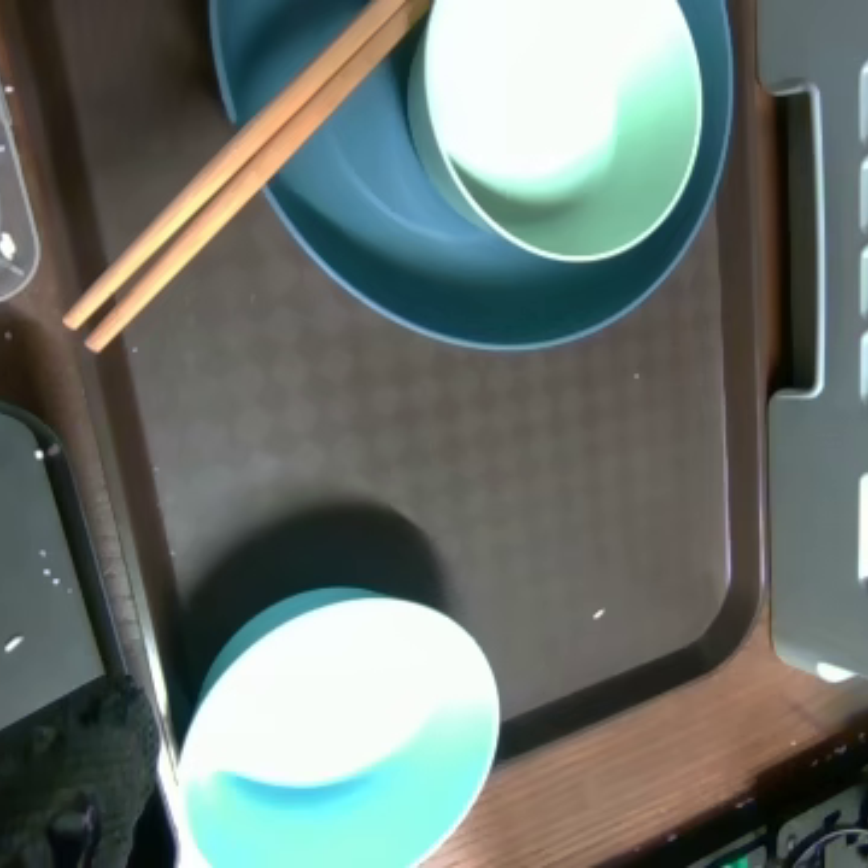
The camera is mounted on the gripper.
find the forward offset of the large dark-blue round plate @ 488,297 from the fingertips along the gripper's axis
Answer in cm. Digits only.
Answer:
24.0
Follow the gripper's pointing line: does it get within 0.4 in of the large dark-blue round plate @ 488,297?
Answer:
no
